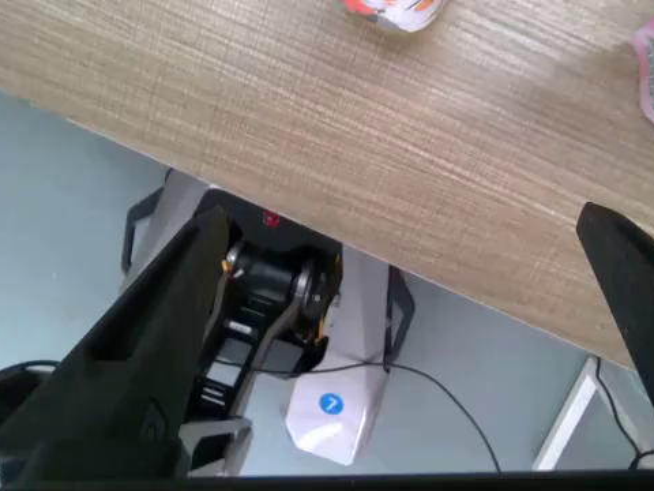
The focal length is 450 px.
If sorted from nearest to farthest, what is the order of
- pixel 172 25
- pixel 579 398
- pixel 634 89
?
pixel 634 89
pixel 172 25
pixel 579 398

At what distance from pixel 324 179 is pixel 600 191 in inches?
5.87

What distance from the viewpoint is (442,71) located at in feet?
0.744

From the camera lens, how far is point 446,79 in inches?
8.96

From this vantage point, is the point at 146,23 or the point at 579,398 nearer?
the point at 146,23

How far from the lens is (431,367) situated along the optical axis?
108.7cm

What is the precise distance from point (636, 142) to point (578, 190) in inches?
1.41

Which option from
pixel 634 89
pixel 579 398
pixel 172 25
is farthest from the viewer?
pixel 579 398

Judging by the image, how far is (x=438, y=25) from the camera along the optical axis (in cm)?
22.2

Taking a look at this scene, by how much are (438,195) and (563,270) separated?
0.081 metres

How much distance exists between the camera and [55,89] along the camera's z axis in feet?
0.933

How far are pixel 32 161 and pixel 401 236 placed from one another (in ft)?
4.024

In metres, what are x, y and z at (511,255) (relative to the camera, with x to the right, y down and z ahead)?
(0.104, 0.006, 0.241)

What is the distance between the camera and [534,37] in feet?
0.698

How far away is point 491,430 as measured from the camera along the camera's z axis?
1086 mm

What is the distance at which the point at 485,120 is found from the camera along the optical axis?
22.7 centimetres

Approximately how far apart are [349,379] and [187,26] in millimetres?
857

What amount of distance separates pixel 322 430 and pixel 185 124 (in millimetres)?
918

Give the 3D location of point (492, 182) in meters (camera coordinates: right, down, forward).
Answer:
(0.090, -0.035, 0.234)

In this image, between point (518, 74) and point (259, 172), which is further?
point (259, 172)

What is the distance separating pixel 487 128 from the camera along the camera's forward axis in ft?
0.749

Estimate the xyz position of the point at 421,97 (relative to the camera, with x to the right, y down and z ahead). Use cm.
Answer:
(5.1, -7.9, 23.3)
